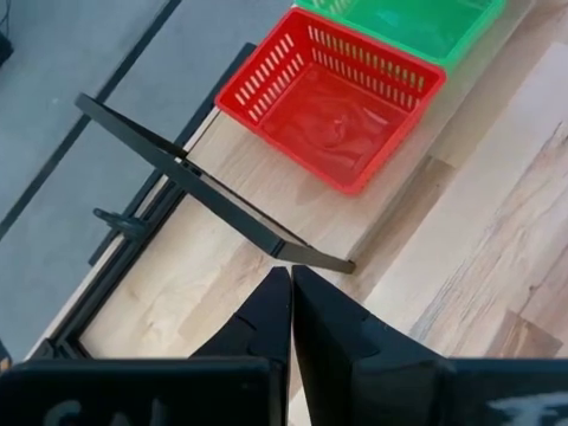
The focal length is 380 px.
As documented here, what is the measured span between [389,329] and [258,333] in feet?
0.08

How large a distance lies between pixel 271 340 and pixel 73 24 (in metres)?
2.54

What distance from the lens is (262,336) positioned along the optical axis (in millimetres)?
65

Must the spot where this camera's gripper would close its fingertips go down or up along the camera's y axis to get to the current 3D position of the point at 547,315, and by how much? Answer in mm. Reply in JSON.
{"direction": "down", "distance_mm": 58}

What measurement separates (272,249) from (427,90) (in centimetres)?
19.8

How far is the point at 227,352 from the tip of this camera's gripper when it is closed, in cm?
5.1

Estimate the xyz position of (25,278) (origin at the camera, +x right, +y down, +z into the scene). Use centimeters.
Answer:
(-115.0, 29.2, 159.8)

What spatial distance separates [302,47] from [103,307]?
0.35m

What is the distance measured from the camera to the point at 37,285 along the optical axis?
5.137 ft

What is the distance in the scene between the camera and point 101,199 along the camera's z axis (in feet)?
5.26

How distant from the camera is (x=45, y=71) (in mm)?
1996

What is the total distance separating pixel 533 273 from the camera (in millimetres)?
319

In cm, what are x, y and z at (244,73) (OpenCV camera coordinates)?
(-3.6, -12.4, 34.0)

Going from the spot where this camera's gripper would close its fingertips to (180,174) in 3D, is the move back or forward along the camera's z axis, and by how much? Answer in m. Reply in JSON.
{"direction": "forward", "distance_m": 0.115}

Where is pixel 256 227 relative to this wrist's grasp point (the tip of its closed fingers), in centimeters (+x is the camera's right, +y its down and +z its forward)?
(-1.6, -1.2, 8.9)

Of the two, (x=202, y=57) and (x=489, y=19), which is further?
(x=202, y=57)

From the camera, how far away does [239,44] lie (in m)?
1.63

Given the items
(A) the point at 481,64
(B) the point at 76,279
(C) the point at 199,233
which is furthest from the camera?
(B) the point at 76,279

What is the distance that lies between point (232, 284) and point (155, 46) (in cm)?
174.0

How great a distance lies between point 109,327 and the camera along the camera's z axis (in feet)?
1.35

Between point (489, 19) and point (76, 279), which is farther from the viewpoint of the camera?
point (76, 279)

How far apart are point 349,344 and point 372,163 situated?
23.8 centimetres

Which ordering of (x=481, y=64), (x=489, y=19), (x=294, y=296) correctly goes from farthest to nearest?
(x=481, y=64) → (x=489, y=19) → (x=294, y=296)

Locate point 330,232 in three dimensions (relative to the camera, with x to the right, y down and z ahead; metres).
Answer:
(0.039, 0.017, 0.333)

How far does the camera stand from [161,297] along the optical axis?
406mm

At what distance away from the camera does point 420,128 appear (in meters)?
0.34
